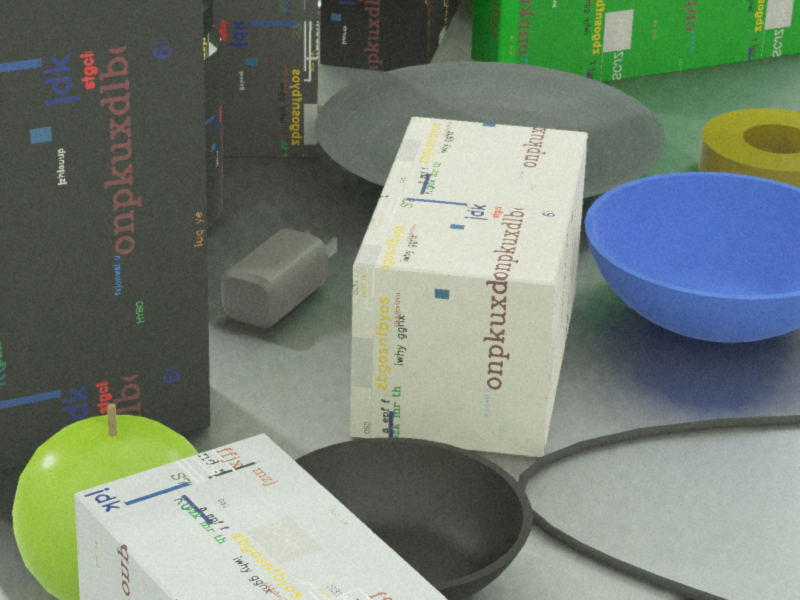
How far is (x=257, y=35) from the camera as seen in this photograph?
94.2cm

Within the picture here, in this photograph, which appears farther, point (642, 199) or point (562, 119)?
point (562, 119)

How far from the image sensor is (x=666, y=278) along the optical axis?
870 mm

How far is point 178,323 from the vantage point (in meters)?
0.743

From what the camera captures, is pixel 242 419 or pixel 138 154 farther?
pixel 242 419

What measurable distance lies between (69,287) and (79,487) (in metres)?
0.100

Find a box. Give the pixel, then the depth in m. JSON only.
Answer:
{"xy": [468, 286], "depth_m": 0.729}

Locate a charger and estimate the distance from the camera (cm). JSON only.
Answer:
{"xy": [276, 277], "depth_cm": 82.6}

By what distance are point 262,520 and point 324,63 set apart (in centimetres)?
51.2

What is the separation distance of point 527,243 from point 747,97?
33.3cm

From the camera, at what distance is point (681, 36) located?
3.491 feet

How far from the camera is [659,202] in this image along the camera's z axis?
34.73 inches

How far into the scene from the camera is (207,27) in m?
0.862

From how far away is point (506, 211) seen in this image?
770mm

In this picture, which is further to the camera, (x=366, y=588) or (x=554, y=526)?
(x=554, y=526)

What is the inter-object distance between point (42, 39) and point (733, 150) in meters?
0.376

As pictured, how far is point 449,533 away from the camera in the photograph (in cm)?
70.6

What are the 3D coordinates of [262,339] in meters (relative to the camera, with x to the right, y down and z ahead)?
(-0.053, 0.015, 0.826)

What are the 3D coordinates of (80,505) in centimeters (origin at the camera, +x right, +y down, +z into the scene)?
(-8.9, 5.7, 59.6)
